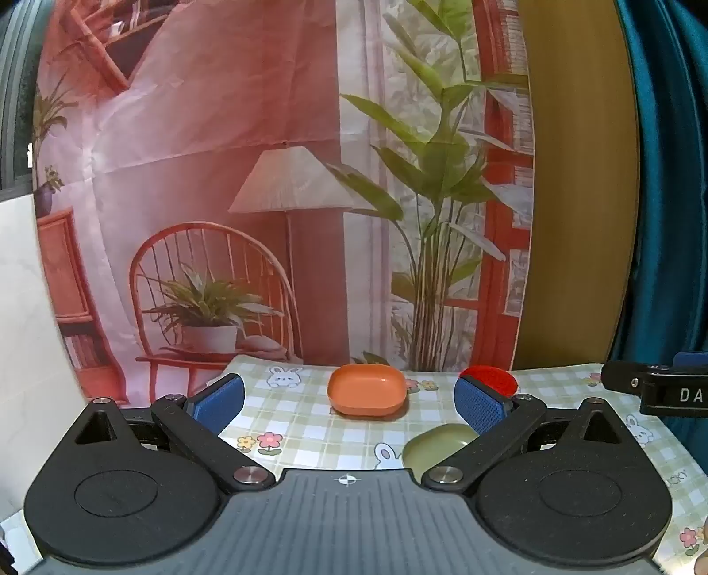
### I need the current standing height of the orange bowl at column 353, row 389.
2.8 cm

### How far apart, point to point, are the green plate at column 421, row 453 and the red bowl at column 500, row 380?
24.6 cm

